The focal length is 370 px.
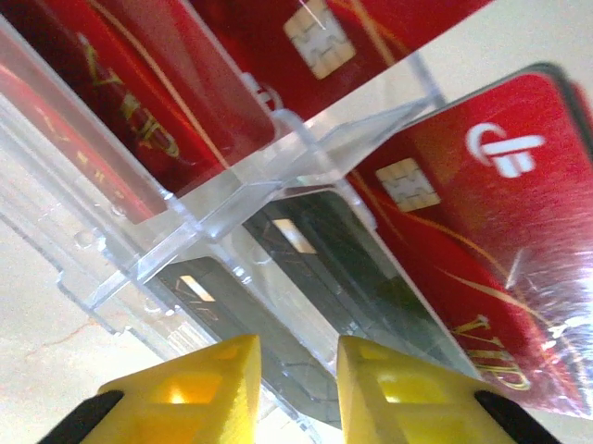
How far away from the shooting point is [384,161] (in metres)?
0.07

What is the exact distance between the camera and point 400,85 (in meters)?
0.06

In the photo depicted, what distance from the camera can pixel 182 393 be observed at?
74 mm

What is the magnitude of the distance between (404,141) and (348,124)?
1.1 centimetres

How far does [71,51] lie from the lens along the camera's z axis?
7.6cm

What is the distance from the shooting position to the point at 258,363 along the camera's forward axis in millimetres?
90

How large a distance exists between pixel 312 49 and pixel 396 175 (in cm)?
2.7

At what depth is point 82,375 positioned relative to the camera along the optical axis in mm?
148

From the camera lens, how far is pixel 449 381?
0.07 meters

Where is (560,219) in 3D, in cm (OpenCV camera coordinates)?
(4.4, 0.0, 6.0)

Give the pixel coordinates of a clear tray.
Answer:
(213,199)

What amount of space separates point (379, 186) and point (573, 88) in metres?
0.03

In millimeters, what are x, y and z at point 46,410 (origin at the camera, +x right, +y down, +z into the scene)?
(-101, 77, 147)

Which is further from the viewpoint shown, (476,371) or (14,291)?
(14,291)

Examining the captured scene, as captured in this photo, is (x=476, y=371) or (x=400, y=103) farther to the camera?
(x=476, y=371)

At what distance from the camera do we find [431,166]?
6.5cm

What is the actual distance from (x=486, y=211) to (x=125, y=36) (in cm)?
7.5
